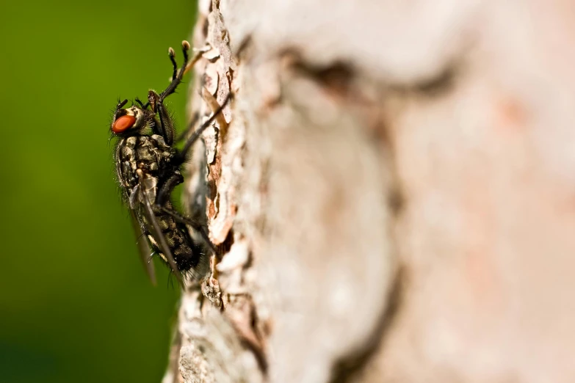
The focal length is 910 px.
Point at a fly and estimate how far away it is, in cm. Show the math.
Position in the image: (158, 180)
Endpoints: (170, 50), (181, 283)
Apparent size = √((181 - 170)² + (283 - 50)²) = 233 px
Actual size ≈ 1.3 cm
Depth = focal length × actual size / apparent size = 910 × 1.3 / 233 = 5.1 cm
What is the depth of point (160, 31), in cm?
7.0
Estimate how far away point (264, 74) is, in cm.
3.7
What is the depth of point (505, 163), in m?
0.03
